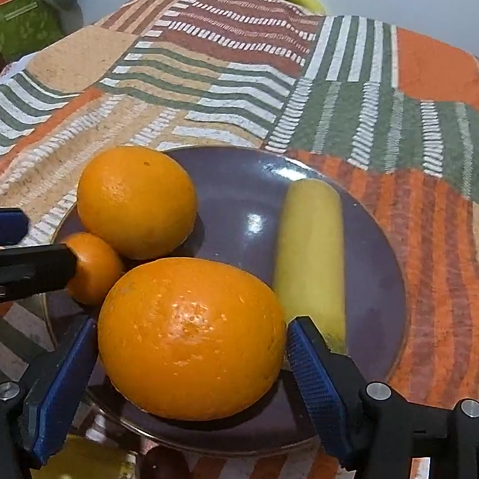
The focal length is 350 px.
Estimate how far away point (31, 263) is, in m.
0.11
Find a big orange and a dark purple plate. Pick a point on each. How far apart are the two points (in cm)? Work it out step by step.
Big orange: at (192, 335), depth ≈ 9.4 cm
Dark purple plate: at (242, 184), depth ≈ 22.1 cm
Offset across the image ≈ 7.0 cm
Depth offset = 22.1 − 9.4 = 12.7 cm
Straight-line distance = √(offset across the image² + depth offset²) = √(7.0² + 12.7²) = 14.5 cm
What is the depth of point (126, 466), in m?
0.11
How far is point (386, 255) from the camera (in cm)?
17.7
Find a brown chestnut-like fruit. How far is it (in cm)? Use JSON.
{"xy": [164, 473], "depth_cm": 11.3}
